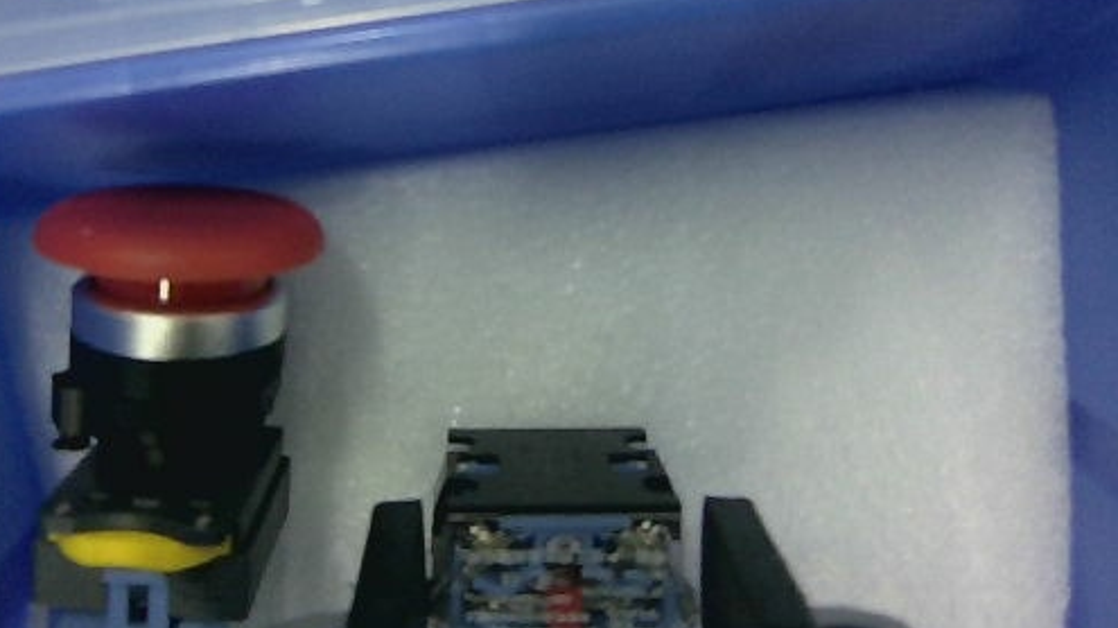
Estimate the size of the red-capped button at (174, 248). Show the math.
True size ~ 3.8 cm
Edge pixels: (37, 248), (321, 248)
Size in pixels = 321 - 37 = 284 px
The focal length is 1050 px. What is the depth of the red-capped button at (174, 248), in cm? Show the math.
Distance = focal length * true size / size in pixels = 1050 * 3.8 / 284 = 14.0 cm
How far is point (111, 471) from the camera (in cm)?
14.3
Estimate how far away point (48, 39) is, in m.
0.13
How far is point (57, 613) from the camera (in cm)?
14.2
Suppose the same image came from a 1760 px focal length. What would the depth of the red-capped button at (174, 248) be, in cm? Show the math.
Distance = focal length * true size / size in pixels = 1760 * 3.8 / 284 = 23.5 cm
